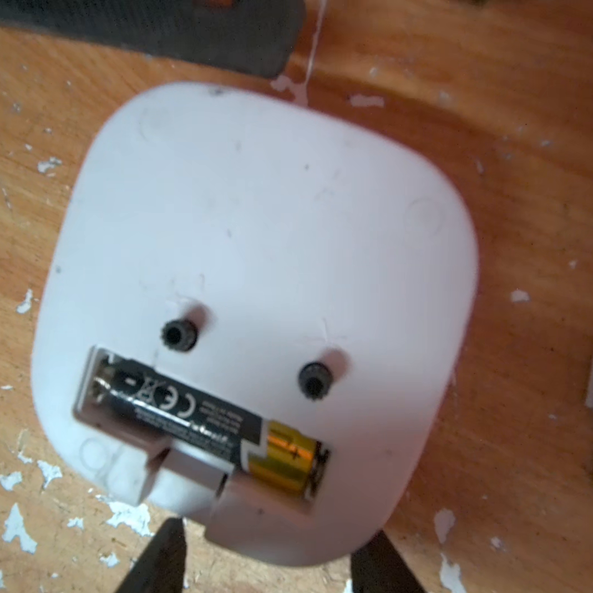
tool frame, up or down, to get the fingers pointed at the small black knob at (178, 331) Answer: Move up.
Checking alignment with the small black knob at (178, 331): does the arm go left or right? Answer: Left, I think.
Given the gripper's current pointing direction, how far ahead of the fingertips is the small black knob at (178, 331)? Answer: 0.7cm forward.
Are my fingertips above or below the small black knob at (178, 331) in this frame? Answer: The fingertips appear below the small black knob at (178, 331) in the frame.
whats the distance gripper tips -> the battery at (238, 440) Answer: About 3.2cm straight-line.
